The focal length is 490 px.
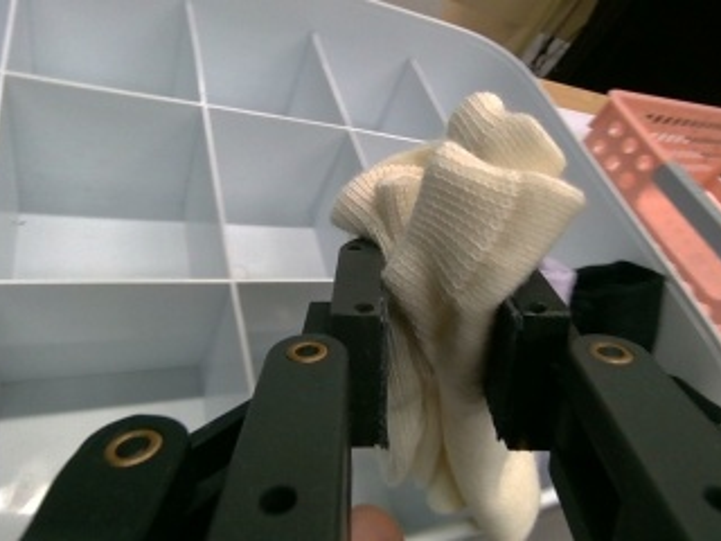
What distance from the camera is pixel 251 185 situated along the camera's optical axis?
0.725 feet

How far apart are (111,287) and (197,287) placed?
22 mm

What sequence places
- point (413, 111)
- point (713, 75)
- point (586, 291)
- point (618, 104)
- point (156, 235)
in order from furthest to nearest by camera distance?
point (713, 75) → point (618, 104) → point (413, 111) → point (156, 235) → point (586, 291)

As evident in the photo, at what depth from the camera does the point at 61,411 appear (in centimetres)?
15.8

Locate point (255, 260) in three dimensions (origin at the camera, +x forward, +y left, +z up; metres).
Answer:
(0.223, 0.047, 0.005)

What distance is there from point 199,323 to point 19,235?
3.52 inches

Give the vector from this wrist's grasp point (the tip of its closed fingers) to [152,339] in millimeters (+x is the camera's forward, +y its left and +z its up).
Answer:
(46, 80, -15)

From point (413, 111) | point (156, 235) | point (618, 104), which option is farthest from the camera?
point (618, 104)

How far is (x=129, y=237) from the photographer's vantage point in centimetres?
20.6

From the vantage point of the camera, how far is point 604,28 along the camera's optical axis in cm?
142.5

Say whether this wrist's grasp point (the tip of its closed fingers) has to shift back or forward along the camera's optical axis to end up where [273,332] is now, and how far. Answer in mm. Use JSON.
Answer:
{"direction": "forward", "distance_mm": 61}

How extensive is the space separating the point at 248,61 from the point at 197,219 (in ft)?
0.362

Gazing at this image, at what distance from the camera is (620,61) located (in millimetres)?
1391

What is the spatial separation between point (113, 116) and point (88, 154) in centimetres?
1.9

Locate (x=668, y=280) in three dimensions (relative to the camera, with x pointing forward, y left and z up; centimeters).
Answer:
(20.7, -13.4, -0.4)

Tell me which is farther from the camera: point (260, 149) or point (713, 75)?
point (713, 75)

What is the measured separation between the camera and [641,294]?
0.191 m

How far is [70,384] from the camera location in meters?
0.163

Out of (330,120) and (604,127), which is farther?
(604,127)

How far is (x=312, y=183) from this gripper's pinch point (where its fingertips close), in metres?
0.131

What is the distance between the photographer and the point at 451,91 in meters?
0.299

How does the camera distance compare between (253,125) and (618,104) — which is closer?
(253,125)

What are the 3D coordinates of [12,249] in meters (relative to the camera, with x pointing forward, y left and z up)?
(0.176, 0.123, 0.008)

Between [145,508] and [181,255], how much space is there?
0.559 ft

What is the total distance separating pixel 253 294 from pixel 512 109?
20.4 centimetres

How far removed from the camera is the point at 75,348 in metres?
0.152

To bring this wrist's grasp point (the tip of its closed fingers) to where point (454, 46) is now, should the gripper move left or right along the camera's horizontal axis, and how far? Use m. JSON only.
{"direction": "right", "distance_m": 0.041}
